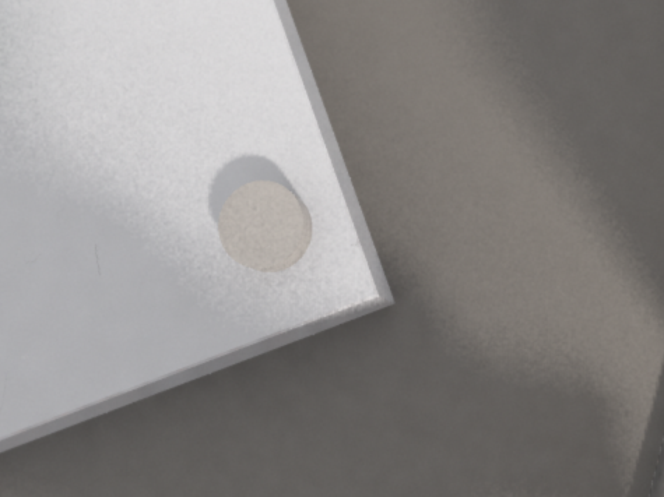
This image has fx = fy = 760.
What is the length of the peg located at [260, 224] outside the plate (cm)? 0.6 cm
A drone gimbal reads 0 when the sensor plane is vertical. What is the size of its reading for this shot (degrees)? 73 deg
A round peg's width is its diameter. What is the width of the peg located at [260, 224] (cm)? 1.6 cm
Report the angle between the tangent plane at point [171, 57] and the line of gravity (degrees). 90 deg
